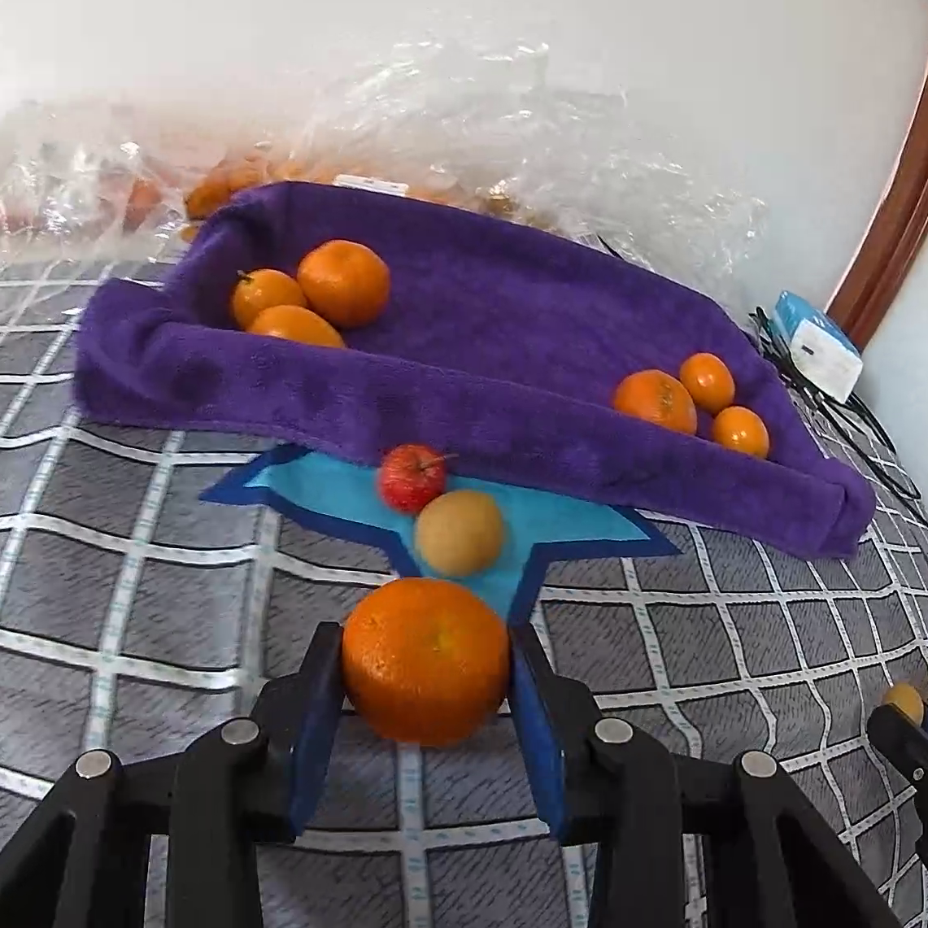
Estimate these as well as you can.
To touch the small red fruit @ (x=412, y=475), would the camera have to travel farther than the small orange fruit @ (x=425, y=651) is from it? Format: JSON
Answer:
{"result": "yes"}
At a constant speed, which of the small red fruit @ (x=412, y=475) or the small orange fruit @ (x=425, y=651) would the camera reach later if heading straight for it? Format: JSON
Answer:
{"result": "the small red fruit"}
